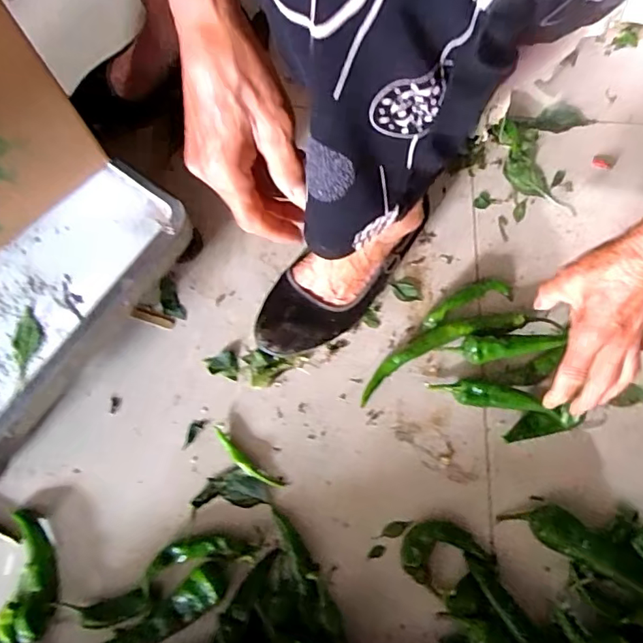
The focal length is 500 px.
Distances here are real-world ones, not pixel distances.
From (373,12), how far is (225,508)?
447mm

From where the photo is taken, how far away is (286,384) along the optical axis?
0.527 meters

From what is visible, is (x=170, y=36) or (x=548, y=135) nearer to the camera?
(x=170, y=36)

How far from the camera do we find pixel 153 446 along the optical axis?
0.509 meters

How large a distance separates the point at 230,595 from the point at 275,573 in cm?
4.5

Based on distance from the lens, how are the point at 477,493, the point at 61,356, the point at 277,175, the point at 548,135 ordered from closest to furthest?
the point at 277,175, the point at 61,356, the point at 477,493, the point at 548,135

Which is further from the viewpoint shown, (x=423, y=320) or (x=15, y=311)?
(x=423, y=320)

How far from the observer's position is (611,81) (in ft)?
2.100

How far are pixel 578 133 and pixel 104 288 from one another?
1.863 ft

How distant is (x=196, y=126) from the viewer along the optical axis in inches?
11.70

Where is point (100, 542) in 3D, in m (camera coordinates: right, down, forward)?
(-0.213, 0.214, 0.487)

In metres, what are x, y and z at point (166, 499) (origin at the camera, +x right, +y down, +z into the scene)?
(-0.152, 0.174, 0.492)

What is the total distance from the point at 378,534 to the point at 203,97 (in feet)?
1.354

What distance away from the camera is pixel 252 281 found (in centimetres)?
55.5

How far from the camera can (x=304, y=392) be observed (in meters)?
0.527

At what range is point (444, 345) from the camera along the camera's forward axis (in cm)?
52.9

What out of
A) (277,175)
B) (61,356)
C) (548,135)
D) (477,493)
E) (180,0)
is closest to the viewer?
(180,0)

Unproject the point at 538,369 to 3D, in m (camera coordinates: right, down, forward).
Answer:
(0.227, 0.051, 0.528)

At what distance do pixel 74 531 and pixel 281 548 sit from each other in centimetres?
20.2

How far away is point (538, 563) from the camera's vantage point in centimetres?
49.0

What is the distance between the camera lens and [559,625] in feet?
1.536

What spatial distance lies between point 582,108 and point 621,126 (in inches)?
2.03

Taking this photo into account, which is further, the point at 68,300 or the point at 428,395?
the point at 428,395
